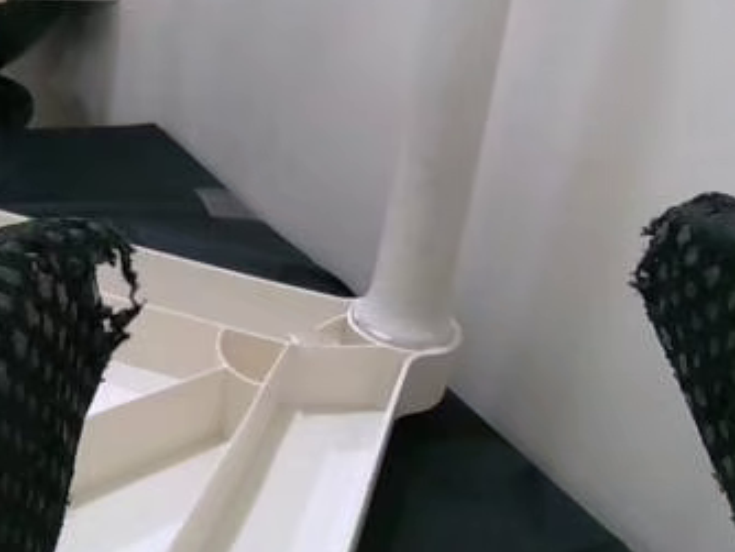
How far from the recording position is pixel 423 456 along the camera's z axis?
0.36 m

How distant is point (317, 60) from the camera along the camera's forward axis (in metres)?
0.50

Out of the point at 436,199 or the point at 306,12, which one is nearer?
the point at 436,199

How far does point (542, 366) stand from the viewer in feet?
1.18

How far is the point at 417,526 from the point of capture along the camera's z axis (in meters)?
0.33

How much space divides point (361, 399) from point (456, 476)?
0.05 m

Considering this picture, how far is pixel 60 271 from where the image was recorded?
0.08 meters

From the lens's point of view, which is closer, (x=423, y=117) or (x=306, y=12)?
(x=423, y=117)

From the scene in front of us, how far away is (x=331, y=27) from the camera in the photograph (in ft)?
1.59

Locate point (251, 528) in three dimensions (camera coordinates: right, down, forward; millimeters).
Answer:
(-38, 82, 293)

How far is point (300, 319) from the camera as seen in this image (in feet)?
1.23

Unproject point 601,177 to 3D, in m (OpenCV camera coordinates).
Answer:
(0.085, -0.037, 0.327)

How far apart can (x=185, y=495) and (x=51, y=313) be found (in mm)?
244

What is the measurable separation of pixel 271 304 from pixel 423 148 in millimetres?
103

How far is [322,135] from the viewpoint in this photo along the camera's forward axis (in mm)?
502

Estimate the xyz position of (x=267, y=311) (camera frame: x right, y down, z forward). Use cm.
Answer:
(-4.3, 1.4, 37.8)

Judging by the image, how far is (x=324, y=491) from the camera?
31.2 cm

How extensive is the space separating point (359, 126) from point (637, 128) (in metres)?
0.18

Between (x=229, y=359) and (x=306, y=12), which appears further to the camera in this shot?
(x=306, y=12)

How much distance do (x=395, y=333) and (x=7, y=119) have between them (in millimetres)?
544

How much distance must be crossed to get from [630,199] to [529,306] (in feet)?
0.21
